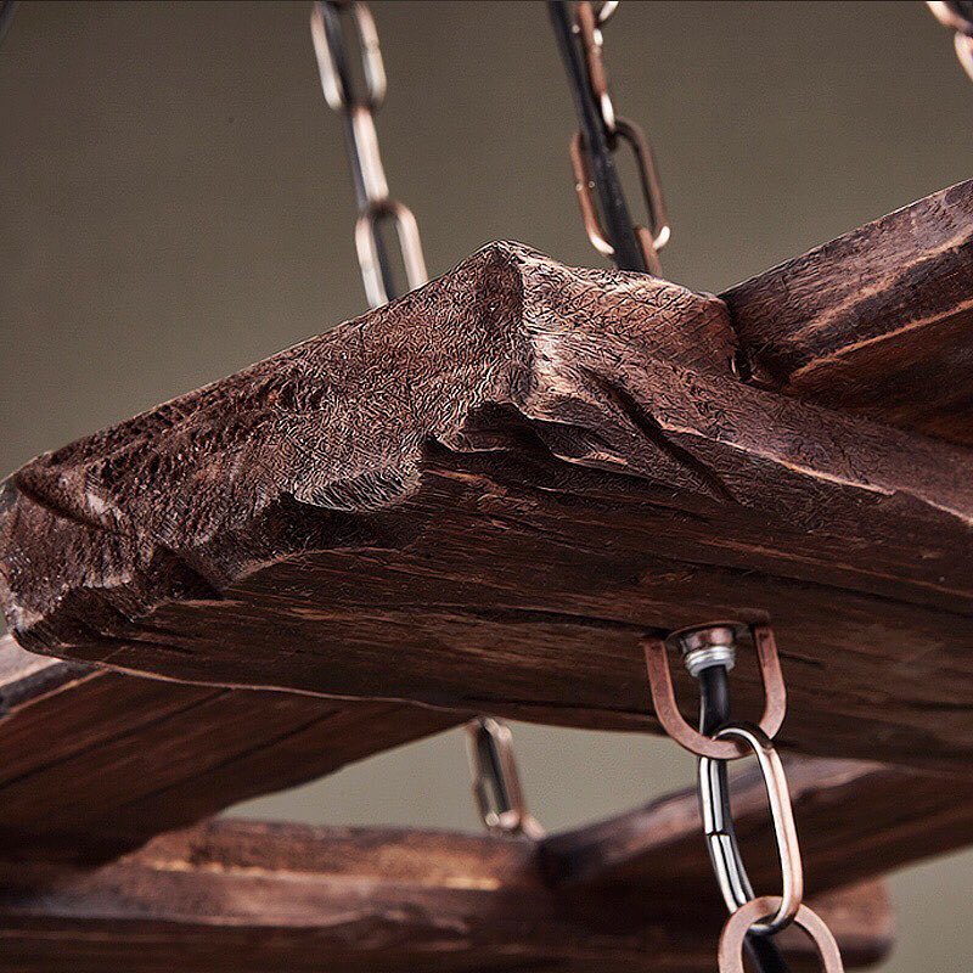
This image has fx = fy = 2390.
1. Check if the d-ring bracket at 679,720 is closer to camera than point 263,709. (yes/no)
Yes.
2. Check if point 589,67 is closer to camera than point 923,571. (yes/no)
No.
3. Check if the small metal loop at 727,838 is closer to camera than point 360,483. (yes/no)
No.
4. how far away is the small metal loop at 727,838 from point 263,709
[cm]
11.8
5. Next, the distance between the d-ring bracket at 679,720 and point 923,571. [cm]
5.4
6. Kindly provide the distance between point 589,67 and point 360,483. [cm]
15.9
